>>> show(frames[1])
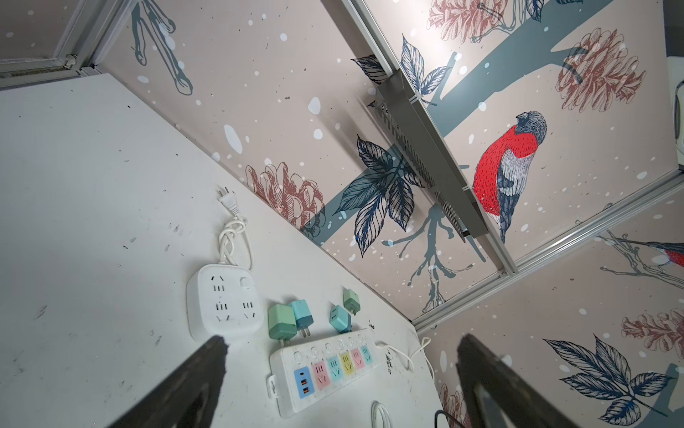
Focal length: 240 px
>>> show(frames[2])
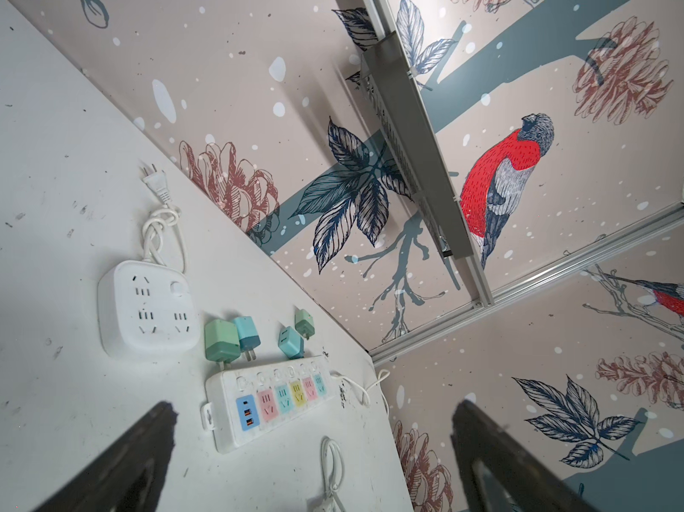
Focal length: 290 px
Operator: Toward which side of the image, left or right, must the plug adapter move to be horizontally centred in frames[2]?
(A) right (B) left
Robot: A
